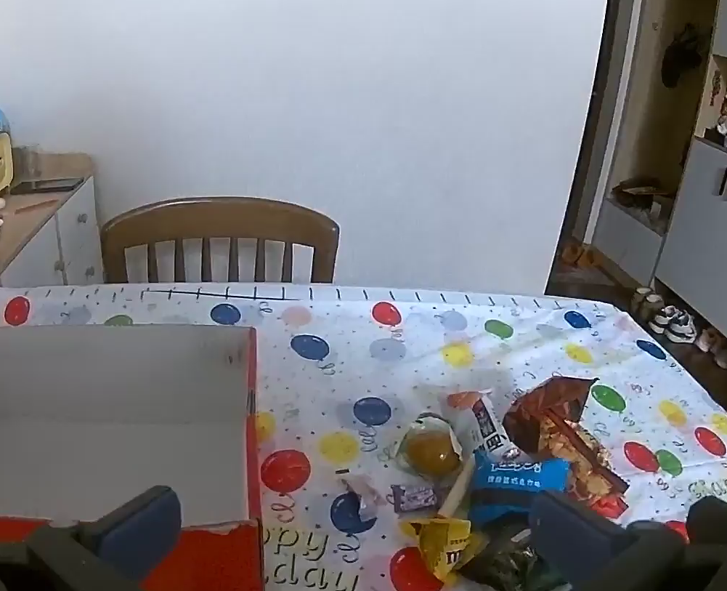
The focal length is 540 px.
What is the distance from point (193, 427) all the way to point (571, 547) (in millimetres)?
426

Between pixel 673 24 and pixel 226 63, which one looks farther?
pixel 673 24

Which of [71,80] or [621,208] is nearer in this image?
[71,80]

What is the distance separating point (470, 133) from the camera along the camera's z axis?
52.15 inches

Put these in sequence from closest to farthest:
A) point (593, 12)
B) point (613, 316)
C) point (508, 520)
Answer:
1. point (508, 520)
2. point (613, 316)
3. point (593, 12)

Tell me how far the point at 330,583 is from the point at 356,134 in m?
1.111

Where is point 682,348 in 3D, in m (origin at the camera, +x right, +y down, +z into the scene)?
(1.544, 0.213, 2.296)

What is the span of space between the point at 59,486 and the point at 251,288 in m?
0.391

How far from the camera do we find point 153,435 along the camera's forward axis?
1.496 ft

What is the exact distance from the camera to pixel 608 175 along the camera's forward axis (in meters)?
2.954

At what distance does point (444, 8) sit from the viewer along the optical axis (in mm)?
1164

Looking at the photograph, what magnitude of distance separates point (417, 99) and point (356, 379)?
0.903 meters

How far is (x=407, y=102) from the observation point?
1.265 m

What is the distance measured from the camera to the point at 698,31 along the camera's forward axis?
96.37 inches

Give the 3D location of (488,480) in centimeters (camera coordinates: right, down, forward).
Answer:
(9.9, 14.4, 40.3)

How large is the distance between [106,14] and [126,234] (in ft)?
1.910

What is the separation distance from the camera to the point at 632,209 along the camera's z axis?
2.763 m

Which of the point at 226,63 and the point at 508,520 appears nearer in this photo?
the point at 508,520

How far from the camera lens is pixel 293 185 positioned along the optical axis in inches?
51.74

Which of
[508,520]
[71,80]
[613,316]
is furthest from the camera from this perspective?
[71,80]

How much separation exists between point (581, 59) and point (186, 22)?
0.984 metres

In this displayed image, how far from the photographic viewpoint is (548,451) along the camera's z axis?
1.396ft

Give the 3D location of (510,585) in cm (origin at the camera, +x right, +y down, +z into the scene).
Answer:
(10.5, 20.2, 33.4)
